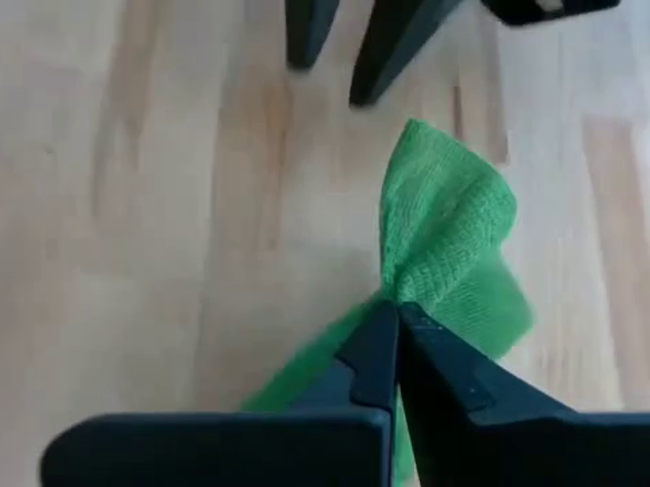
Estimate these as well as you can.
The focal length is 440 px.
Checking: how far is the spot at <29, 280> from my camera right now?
Roughly 15.6 cm
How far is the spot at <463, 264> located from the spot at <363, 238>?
Roughly 6.8 cm
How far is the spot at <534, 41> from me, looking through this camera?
Roughly 22.2 cm
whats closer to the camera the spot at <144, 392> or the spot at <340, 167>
The spot at <144, 392>
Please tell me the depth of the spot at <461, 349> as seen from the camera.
Roughly 7.6 cm
